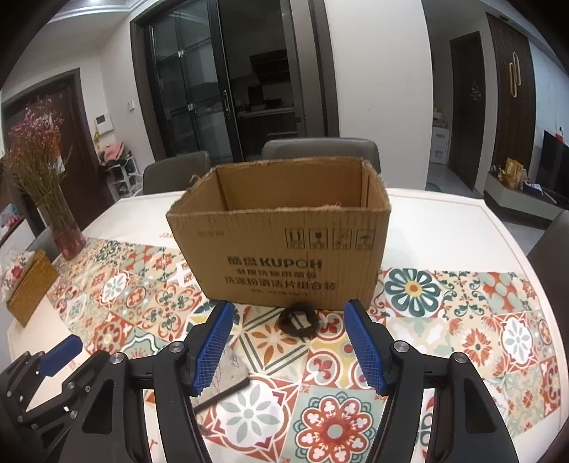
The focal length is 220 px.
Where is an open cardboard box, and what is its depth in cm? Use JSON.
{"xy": [284, 256], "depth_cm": 21.9}
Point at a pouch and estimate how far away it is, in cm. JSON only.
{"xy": [230, 373], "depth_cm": 20.9}
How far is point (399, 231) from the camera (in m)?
0.386
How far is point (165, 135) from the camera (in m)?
1.547
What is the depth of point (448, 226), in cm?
37.9
